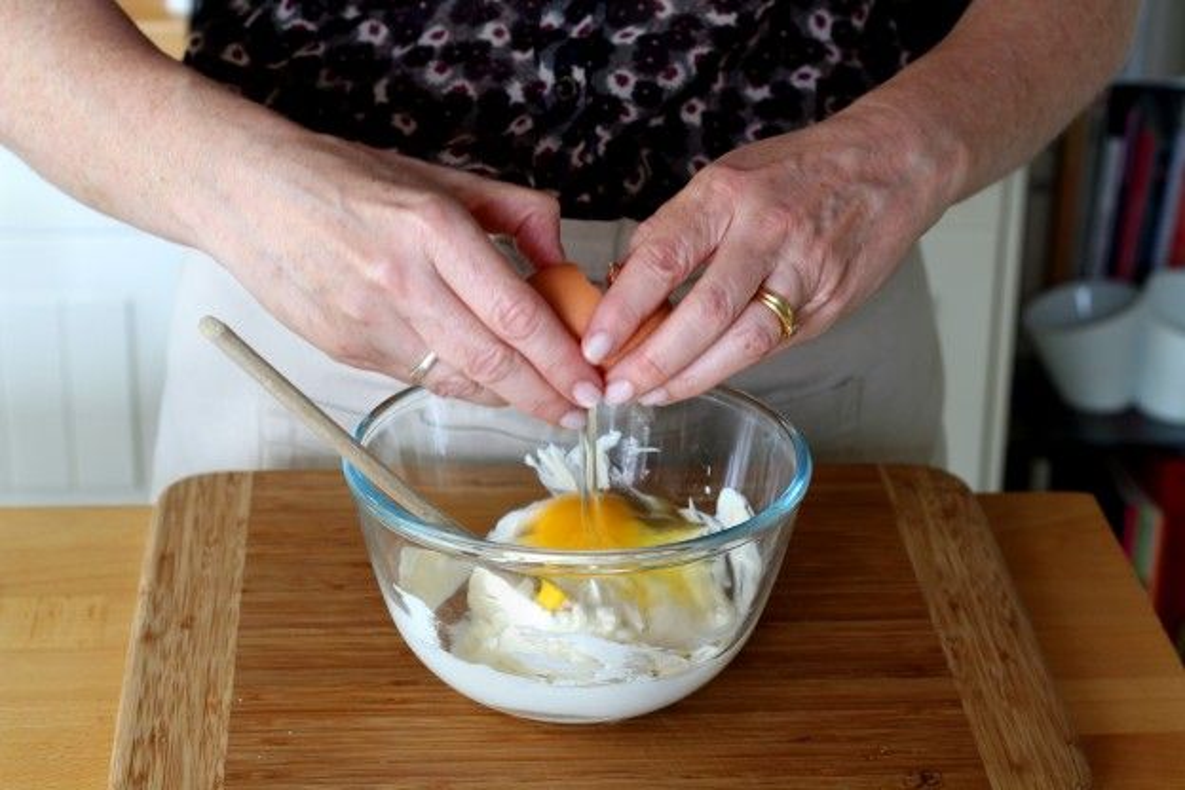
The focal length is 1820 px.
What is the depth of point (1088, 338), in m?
2.137
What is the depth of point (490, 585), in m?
0.873
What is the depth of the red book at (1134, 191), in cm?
210.2
